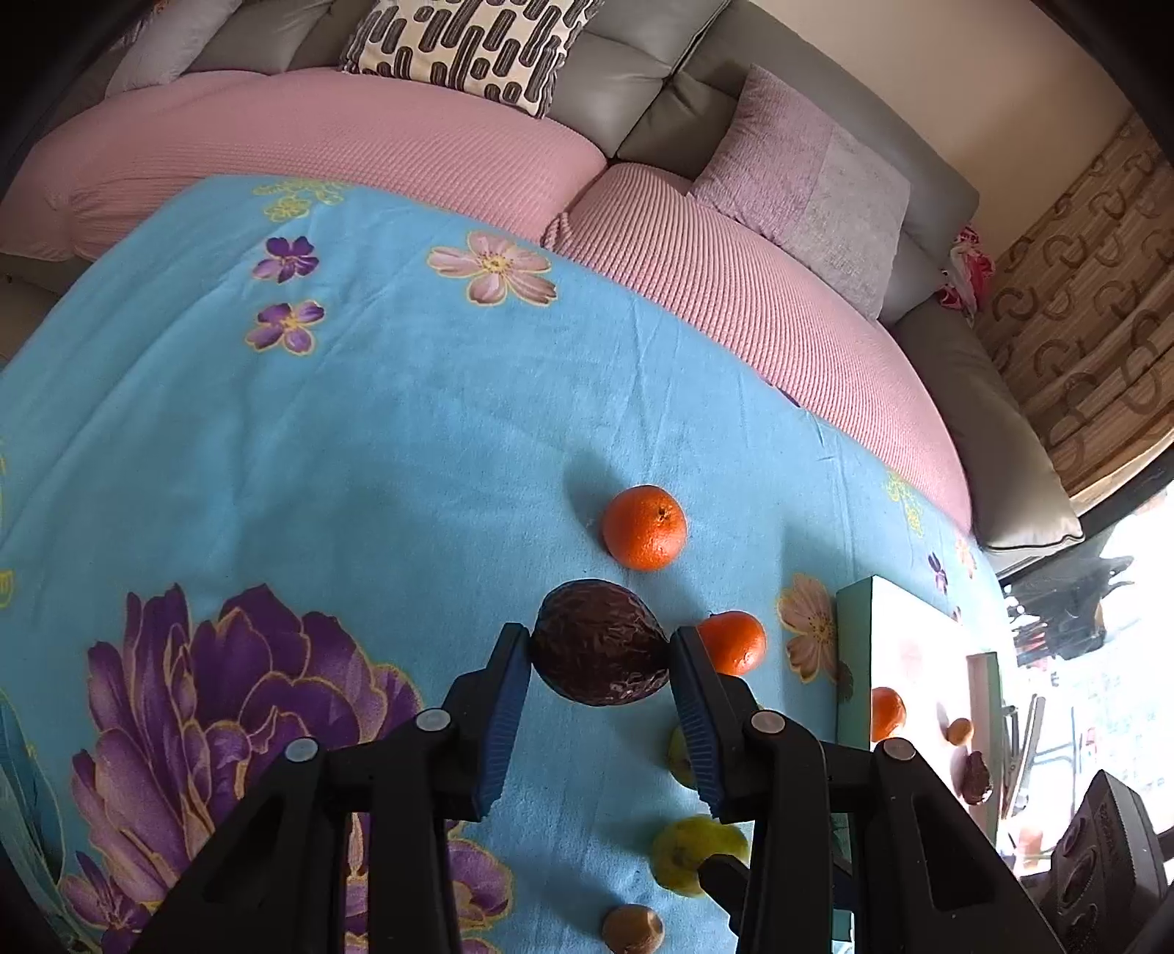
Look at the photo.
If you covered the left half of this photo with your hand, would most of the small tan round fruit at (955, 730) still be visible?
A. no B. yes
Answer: B. yes
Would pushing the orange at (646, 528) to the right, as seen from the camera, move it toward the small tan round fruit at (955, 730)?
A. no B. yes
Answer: B. yes
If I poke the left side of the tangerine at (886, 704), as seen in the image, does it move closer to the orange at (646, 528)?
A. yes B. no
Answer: B. no
